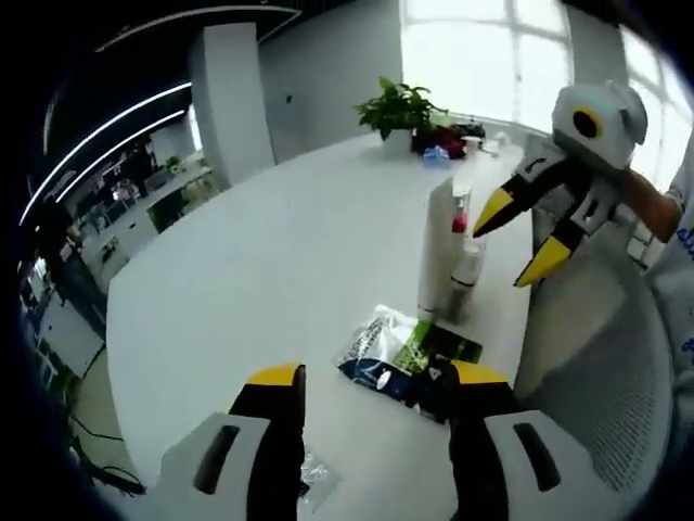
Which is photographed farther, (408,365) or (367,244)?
(367,244)

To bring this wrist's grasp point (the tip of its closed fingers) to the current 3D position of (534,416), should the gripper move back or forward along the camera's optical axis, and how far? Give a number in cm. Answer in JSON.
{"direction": "back", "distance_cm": 7.4}

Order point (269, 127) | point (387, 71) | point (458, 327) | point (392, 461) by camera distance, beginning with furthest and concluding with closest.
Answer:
point (269, 127), point (387, 71), point (458, 327), point (392, 461)

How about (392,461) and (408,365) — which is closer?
(392,461)

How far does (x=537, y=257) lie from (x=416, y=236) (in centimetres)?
32.3

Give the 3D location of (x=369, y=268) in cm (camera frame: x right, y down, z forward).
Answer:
(-0.1, 0.1, 39.0)

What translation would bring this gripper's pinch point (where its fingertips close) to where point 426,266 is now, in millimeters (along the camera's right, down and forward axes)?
(60, -52, 106)

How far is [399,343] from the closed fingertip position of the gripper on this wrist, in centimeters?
16.0

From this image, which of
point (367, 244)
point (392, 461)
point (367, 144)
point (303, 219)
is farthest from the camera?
point (367, 144)

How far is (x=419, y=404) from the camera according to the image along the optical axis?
213 mm

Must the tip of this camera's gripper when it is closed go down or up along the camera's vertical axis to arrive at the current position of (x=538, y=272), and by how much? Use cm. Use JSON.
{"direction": "up", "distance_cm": 4.7}

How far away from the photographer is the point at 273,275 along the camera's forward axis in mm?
398

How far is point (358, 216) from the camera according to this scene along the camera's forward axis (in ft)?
1.74

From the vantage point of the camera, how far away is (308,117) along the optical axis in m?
2.48

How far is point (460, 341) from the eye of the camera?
10.48 inches

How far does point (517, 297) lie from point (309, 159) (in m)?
1.12

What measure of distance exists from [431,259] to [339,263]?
21.6cm

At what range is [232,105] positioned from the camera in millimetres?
1700

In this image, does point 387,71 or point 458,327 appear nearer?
point 458,327

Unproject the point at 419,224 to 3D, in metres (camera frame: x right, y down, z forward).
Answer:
(0.106, -0.095, 0.484)

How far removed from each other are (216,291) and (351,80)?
8.783 ft

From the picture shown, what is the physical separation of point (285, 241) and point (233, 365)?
0.29 m

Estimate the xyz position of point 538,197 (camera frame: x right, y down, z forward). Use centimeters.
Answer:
(14.2, -6.0, 14.9)

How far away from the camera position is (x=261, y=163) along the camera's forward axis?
244.0 cm

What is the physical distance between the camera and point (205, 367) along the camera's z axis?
254 mm

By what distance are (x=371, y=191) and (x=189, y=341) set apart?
58.5 centimetres

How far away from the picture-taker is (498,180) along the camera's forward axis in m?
0.69
